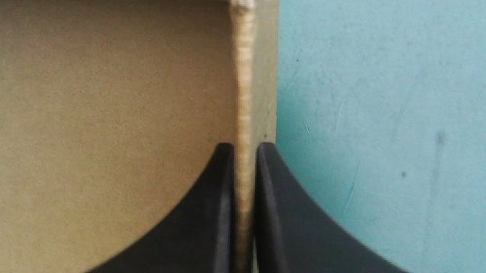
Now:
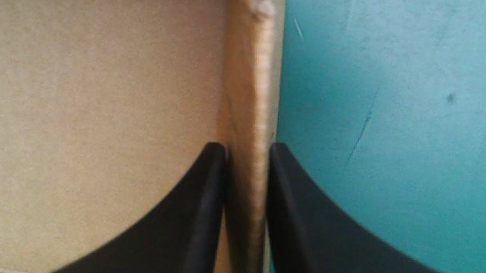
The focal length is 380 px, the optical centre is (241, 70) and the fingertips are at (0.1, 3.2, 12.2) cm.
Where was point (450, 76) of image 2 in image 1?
[402, 160]
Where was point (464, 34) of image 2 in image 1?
[407, 134]
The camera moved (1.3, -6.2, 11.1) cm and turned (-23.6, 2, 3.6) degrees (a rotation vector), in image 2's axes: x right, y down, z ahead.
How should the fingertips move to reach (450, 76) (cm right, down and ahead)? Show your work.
Same point in image 1: (402, 160)
Lens distortion: small
With the camera's turn undone = (402, 160) rotated by (23.6, -2, -3.6) degrees = (386, -9)
Disparity in y = -9 - 76 = -85 px
Pixels from centre = -9 - 70 = -79 px
Depth = (focal length * move down - pixels from centre * move ahead) / disparity = (380 * (-6.2) - (-79) * 11.1) / (-85) = (-2356 - (-876.9)) / (-85) = -1479.1 / (-85) = 17.4 cm
Right of the camera = (x - centre x) * depth / focal length = (450 - 241) * 17.4 / 380 = 9.6 cm
Down from the camera = (y - centre y) * depth / focal length = (76 - 70) * 17.4 / 380 = 0.3 cm
From the fingertips = (right, down, depth) - fingertips = (9.6, 0.3, 17.4) - (0.1, 3.2, 12.2) = (9.5, -2.9, 5.2) cm
Would closing now pinch that exact spot? no
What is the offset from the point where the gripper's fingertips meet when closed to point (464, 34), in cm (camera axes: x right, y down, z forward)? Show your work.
Same point in image 1: (407, 134)
Lens distortion: small
With the camera's turn undone = (407, 134) rotated by (23.6, -2, -3.6) degrees = (393, -35)
Disparity in x = 393 - 464 = -71 px
Pixels from centre = 393 - 241 = 152 px
Depth = (focal length * move right - pixels from centre * move ahead) / disparity = (380 * 1.3 - 152 * 11.1) / (-71) = (494 - 1687.2) / (-71) = -1193.2 / (-71) = 16.8 cm
Right of the camera = (x - centre x) * depth / focal length = (464 - 241) * 16.8 / 380 = 9.9 cm
Down from the camera = (y - centre y) * depth / focal length = (34 - 70) * 16.8 / 380 = -1.6 cm
From the fingertips = (right, down, depth) - fingertips = (9.9, -1.6, 16.8) - (0.1, 3.2, 12.2) = (9.8, -4.8, 4.6) cm
Would closing now pinch that exact spot? no
